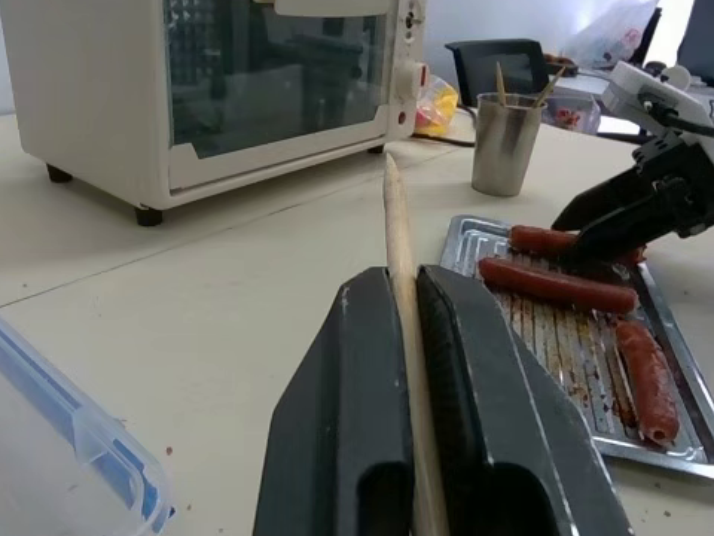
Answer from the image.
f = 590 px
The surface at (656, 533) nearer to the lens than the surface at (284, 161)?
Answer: Yep
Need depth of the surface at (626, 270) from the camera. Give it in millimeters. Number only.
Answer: 398
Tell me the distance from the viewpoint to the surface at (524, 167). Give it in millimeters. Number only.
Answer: 554
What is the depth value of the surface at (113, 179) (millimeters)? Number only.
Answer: 425
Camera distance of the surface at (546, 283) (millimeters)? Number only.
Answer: 358
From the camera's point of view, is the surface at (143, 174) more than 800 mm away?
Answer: Nope
